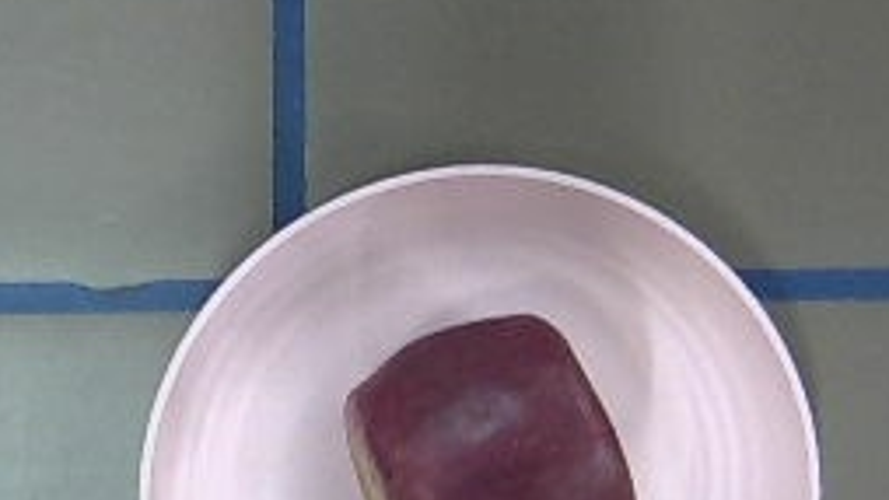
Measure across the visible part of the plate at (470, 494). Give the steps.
True size ~ 19.6 cm
Edge pixels: (141, 494), (817, 494)
Size in pixels = 817 - 141 = 676 px
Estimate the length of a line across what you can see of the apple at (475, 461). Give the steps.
True size ~ 6.5 cm
Edge pixels: (369, 497), (608, 417)
Size in pixels = sqrt((608 - 369)**2 + (497 - 417)**2) = 252 px
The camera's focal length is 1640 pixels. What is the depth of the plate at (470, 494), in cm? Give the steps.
Distance = focal length * true size / size in pixels = 1640 * 19.6 / 676 = 47.6 cm
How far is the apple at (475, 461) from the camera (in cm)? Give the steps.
Distance = focal length * true size / size in pixels = 1640 * 6.5 / 252 = 42.3 cm
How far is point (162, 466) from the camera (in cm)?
47.3
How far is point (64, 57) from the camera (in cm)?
48.0
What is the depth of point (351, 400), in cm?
45.0
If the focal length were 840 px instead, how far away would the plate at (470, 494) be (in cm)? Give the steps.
Distance = focal length * true size / size in pixels = 840 * 19.6 / 676 = 24.4 cm
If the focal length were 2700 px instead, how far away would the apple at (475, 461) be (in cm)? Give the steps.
Distance = focal length * true size / size in pixels = 2700 * 6.5 / 252 = 69.6 cm
